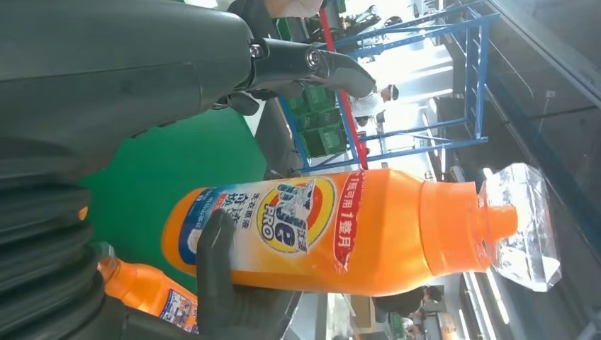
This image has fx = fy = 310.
Q1. Less than 16 centimetres from the camera: is that where point (103, 247) is?
A) Yes
B) No
A1. B) No

